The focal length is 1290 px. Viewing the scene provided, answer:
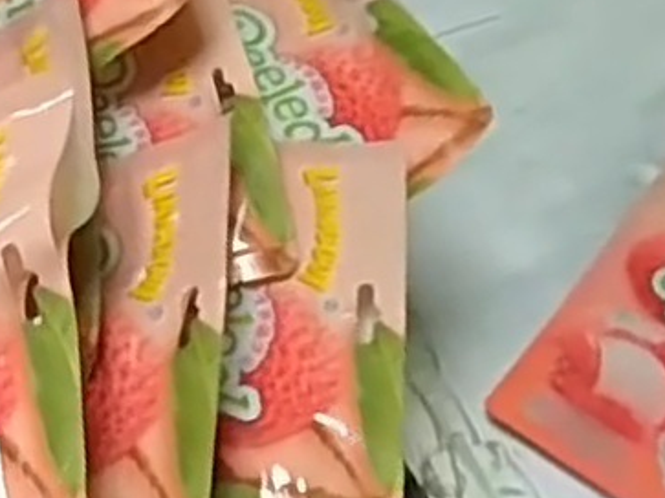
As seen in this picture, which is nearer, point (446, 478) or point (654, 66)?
point (446, 478)

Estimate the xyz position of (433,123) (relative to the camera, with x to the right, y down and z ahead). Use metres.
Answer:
(0.038, -0.048, 0.503)

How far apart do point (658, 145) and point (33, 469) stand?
0.494 metres

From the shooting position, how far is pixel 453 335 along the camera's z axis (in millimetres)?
666

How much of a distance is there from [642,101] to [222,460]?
1.418ft

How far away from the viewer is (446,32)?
0.770 m

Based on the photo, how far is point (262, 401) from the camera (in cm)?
44.5

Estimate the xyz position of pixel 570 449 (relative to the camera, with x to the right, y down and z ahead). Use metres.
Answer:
(0.111, 0.094, 0.628)

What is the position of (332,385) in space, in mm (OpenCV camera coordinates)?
(-1, 47, 451)

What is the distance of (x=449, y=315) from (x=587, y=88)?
0.586ft

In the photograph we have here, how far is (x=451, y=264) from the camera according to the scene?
0.688m

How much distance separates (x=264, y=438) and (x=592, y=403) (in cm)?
25.4

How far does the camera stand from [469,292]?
68.5 cm

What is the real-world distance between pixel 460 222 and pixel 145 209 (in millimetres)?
281

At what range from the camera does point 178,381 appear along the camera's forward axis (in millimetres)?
411

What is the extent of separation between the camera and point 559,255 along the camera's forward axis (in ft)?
2.343

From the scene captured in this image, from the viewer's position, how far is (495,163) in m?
0.723

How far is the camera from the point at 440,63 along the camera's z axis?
49.2cm

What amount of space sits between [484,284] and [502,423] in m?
0.086
